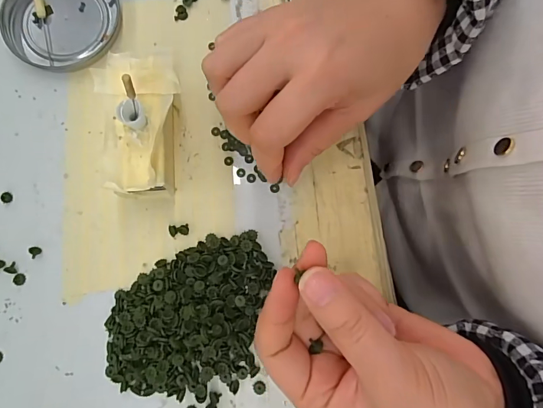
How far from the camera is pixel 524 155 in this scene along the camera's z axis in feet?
0.678

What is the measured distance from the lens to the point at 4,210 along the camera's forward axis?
23.4cm

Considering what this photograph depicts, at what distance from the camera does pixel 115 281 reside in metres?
0.235

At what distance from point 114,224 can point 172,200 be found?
40 mm

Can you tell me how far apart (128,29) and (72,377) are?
226mm

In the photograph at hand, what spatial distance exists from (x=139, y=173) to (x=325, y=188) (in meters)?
0.117

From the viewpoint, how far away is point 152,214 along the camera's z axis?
242 millimetres

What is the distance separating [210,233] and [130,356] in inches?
3.31

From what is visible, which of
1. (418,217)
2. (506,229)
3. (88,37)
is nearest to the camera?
(506,229)

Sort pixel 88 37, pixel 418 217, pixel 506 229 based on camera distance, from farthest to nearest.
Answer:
pixel 418 217, pixel 88 37, pixel 506 229

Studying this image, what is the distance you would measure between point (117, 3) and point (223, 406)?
27.1cm

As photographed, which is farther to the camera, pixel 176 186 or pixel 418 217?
pixel 418 217

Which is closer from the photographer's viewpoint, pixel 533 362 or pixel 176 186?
pixel 533 362

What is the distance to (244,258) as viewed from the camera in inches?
9.28

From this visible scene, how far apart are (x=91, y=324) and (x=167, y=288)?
0.053 metres

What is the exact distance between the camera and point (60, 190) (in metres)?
0.239

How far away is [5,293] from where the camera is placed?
22.9 centimetres

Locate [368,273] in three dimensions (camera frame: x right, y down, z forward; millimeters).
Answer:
(58, 41, 245)

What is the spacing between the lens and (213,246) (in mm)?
235

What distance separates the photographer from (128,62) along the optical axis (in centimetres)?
21.8

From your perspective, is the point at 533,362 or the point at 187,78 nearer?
the point at 533,362

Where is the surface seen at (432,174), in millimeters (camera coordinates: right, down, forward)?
(122, -24, 307)

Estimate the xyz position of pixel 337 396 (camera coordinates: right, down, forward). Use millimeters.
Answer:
(29, 87, 187)
